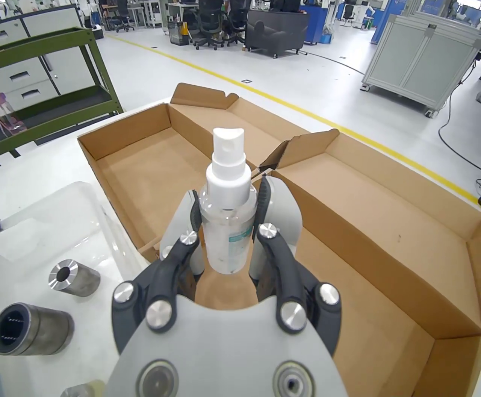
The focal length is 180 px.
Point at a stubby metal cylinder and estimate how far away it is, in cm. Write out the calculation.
Location: (72, 277)
Endpoints: (50, 271), (99, 284)
Size in pixels = sqrt((99 - 50)**2 + (284 - 271)**2) = 51 px
Real size ~ 6.1 cm
Distance from the camera = focal length * real size / size in pixels = 180 * 6.1 / 51 = 21.5 cm
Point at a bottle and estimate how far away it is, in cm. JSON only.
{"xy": [227, 199], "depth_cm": 10.0}
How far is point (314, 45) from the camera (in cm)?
331.1
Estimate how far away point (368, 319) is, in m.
0.213
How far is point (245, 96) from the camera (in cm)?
187.6
